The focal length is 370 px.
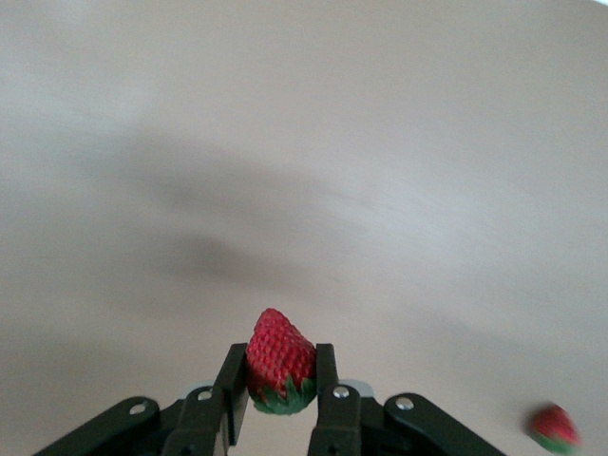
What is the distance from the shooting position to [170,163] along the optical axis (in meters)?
0.30

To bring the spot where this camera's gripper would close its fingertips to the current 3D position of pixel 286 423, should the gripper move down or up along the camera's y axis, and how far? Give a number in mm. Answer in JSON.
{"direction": "down", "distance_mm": 112}

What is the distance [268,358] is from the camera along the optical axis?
14.0 centimetres

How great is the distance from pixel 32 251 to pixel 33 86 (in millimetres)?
134

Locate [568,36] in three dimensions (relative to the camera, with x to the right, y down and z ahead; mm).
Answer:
(206, -152, 287)

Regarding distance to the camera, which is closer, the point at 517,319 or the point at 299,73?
the point at 299,73

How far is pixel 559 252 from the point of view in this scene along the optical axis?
0.31m

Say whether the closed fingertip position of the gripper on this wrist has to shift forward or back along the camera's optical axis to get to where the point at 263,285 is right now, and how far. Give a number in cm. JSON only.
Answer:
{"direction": "forward", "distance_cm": 14.6}

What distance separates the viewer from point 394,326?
315 millimetres

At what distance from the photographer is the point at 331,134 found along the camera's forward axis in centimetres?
29.6

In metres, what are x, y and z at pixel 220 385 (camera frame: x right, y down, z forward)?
(-0.029, 0.053, 0.125)

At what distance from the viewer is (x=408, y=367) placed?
0.32 meters

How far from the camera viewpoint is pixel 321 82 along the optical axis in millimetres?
291

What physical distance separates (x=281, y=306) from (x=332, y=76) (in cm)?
19.2

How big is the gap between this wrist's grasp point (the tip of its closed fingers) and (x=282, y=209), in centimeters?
15.9

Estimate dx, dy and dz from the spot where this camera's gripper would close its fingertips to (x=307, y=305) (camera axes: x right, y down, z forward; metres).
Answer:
(0.012, 0.005, 0.149)

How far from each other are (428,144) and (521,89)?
8.5 centimetres

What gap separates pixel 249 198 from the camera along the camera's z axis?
302mm

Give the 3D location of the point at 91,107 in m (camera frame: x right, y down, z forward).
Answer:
(-0.173, -0.098, 0.294)

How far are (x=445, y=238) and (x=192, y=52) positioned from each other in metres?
0.25

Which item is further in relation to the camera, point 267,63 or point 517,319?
point 517,319

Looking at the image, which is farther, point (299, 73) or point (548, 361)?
point (548, 361)

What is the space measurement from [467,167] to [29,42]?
0.36 metres

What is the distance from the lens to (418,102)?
293 millimetres

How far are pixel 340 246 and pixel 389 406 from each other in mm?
202
